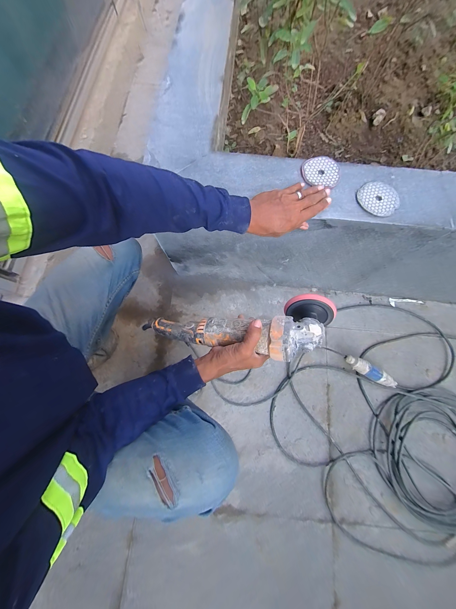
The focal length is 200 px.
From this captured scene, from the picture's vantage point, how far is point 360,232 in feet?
1.465

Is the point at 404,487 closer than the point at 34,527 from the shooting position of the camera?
No

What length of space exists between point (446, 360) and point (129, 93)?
1.842 metres

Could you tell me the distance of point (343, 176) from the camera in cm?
43.7

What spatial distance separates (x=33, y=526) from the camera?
0.589ft

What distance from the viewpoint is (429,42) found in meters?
0.674

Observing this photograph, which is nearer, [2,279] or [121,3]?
[2,279]

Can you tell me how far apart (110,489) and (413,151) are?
1027mm

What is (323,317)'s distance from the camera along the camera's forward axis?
392mm

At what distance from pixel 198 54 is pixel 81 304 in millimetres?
709

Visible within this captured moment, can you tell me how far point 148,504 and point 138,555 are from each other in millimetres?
573

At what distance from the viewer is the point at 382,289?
2.414ft

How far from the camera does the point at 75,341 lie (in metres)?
0.464

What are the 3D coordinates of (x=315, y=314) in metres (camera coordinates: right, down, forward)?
(0.169, 0.019, 0.391)

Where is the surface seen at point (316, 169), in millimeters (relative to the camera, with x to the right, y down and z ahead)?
(192, -293, 439)

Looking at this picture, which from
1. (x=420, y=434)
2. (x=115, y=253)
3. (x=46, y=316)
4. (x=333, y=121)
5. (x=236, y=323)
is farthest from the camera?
(x=420, y=434)

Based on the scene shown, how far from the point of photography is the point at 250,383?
705 mm

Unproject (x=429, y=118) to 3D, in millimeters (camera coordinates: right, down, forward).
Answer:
(575, -530, 577)

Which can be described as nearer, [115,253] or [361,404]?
[115,253]

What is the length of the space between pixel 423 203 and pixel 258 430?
2.420 ft

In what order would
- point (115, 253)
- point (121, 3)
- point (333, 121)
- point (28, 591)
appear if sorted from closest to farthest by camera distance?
point (28, 591)
point (115, 253)
point (333, 121)
point (121, 3)

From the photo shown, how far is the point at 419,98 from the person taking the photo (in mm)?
615

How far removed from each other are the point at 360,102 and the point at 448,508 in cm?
119.5
